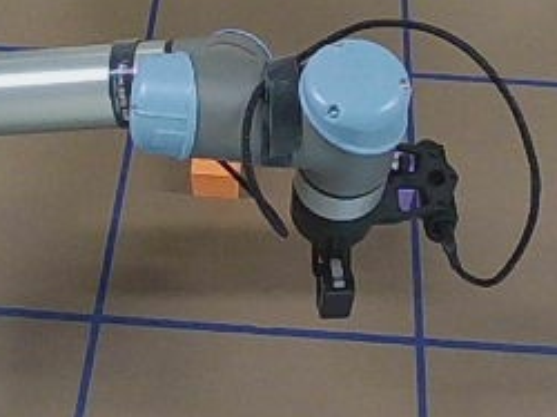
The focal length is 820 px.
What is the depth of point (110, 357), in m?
0.993
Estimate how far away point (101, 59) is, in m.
0.704
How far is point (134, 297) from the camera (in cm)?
103.7
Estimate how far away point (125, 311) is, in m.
1.027
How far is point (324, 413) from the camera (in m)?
0.956
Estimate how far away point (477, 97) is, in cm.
121.4
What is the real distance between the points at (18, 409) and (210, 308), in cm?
25.0
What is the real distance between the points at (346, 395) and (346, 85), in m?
0.555
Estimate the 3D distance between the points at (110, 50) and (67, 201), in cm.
45.8
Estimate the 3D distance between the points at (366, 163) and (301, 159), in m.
0.045
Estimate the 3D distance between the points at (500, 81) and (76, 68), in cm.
73.3
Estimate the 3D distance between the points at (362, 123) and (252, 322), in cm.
55.3
